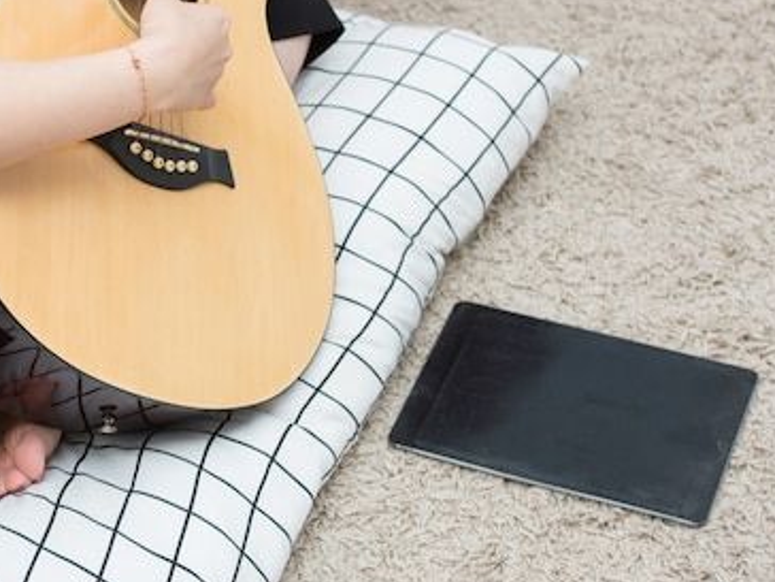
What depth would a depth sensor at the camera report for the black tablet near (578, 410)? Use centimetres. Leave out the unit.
161

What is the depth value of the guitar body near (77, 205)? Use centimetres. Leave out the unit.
144

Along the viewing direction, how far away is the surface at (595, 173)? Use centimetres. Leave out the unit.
182

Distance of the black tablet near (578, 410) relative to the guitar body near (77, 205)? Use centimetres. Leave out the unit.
43

